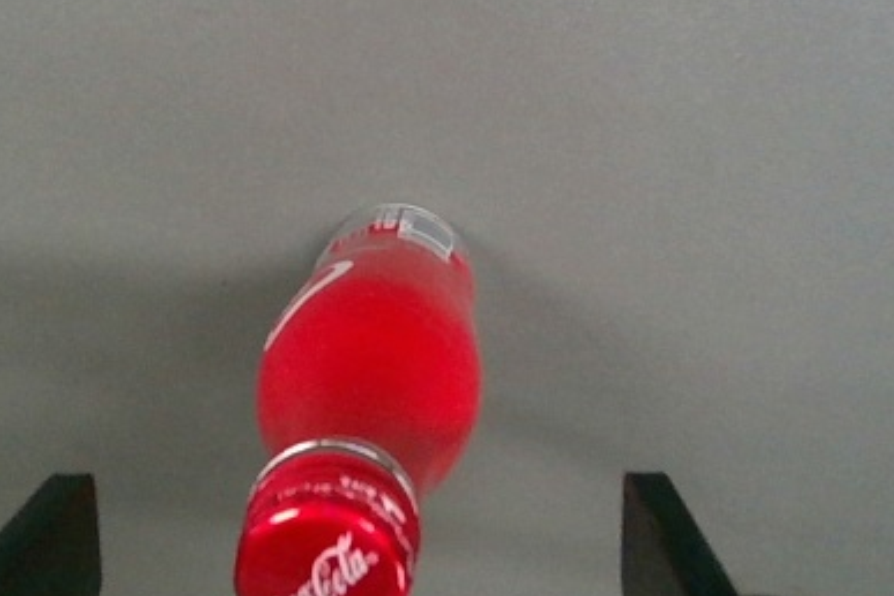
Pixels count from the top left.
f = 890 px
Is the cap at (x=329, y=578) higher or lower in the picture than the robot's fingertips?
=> lower
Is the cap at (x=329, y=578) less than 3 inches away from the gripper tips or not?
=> yep
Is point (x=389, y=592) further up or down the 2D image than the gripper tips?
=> down
